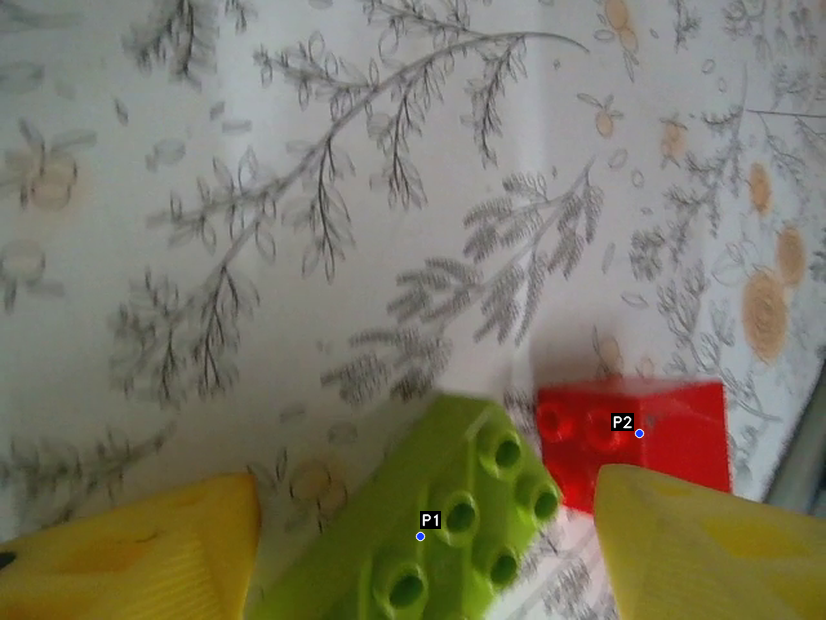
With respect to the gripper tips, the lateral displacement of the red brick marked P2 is 2 inches right.
